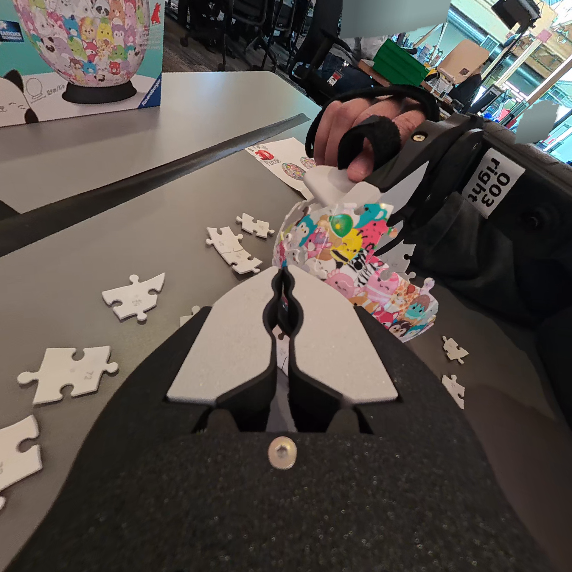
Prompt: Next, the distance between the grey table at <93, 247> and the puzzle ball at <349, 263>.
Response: That's roughly 18.2 centimeters.

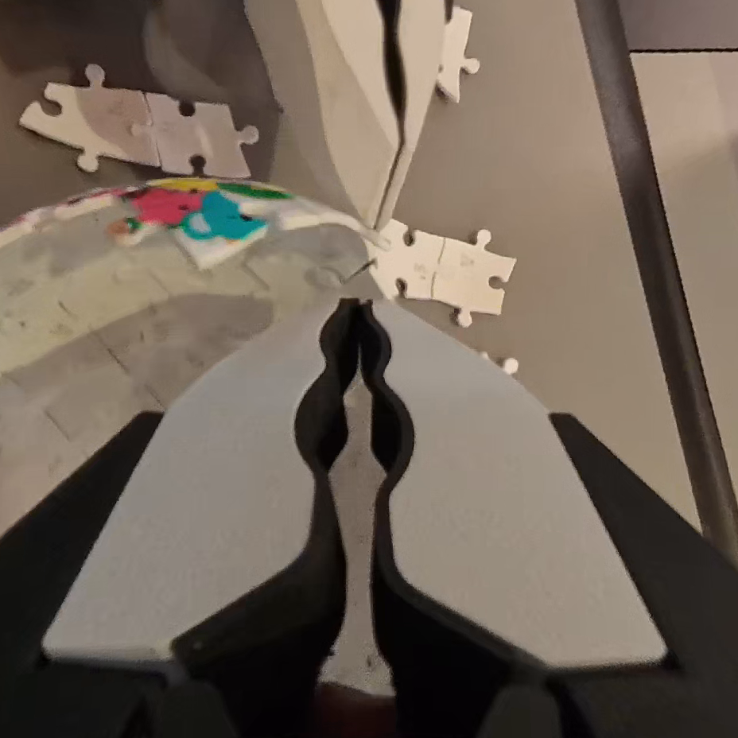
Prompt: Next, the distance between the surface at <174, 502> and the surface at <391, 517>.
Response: That's roughly 2.7 centimeters.

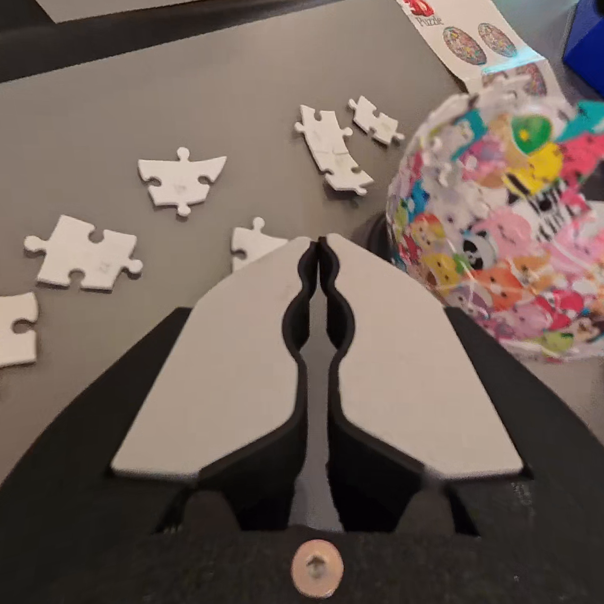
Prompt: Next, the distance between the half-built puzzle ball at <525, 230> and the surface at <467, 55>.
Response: That's roughly 29.5 centimeters.

